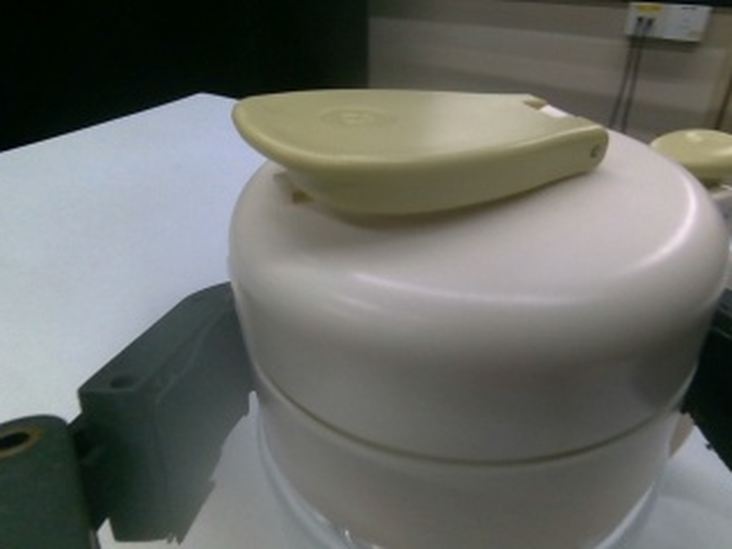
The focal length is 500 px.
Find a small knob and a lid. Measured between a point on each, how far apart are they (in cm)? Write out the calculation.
Small knob: at (710, 152), depth: about 8.9 cm
Lid: at (479, 332), depth: about 4.7 cm
Gap across the image: about 5.5 cm
Depth gap = 8.9 - 4.7 = 4.2 cm
Straight-line distance = sqrt(gap across the image^2 + depth gap^2) = sqrt(5.5^2 + 4.2^2) = 6.9 cm
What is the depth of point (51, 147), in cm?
40.8
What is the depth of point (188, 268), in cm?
25.9
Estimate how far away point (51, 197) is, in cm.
33.1
